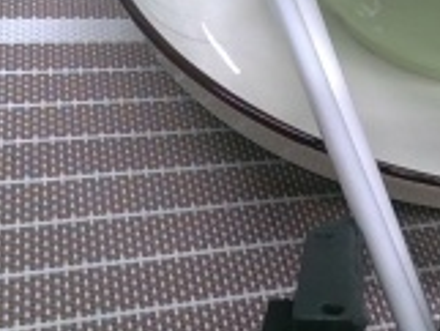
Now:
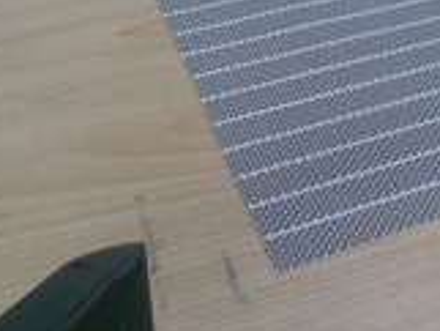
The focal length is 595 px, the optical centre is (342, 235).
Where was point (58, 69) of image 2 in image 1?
out of view
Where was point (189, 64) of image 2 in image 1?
out of view
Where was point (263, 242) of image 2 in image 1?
out of view
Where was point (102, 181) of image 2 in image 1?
out of view
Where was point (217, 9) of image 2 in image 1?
out of view
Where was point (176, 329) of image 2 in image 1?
out of view
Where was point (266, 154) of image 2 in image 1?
out of view
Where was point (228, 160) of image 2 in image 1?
out of view
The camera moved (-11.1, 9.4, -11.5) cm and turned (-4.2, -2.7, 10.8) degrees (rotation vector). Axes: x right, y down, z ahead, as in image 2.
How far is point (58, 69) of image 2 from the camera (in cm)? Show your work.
In image 1: out of view, so can't triangulate
Estimated depth ≈ 21.9 cm
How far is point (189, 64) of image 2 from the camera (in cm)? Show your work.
In image 1: out of view, so can't triangulate
Estimated depth ≈ 22.4 cm
